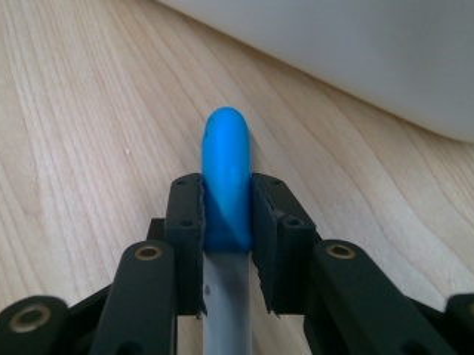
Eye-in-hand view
Query: The blue-capped marker seen at column 224, row 139 width? (in mm)
Result: Around 13 millimetres
Query: How far is the blue-capped marker seen at column 224, row 139 from me, looking through this camera? (in mm)
Result: Around 94 millimetres
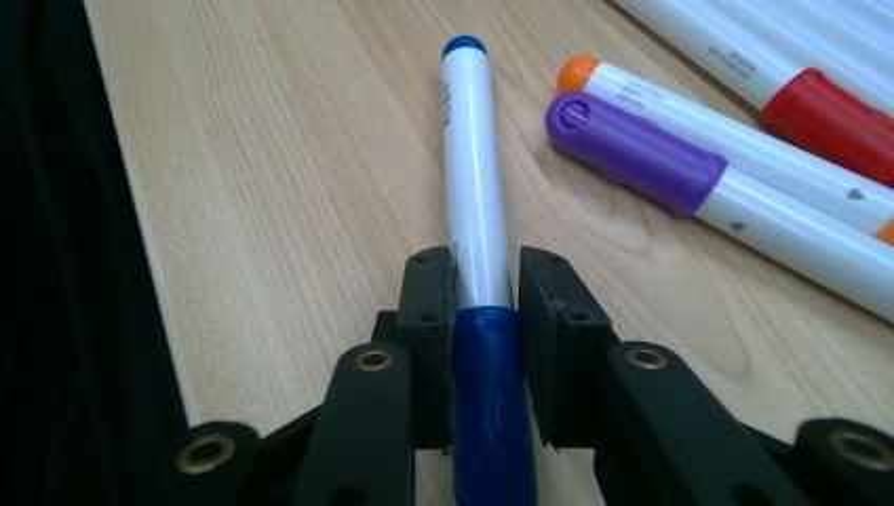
Query: The magenta-capped marker seen at column 637, row 154 width? (in mm)
Result: Around 17 millimetres
Query: How far is the magenta-capped marker seen at column 637, row 154 from me, looking through this camera? (in mm)
Result: Around 118 millimetres
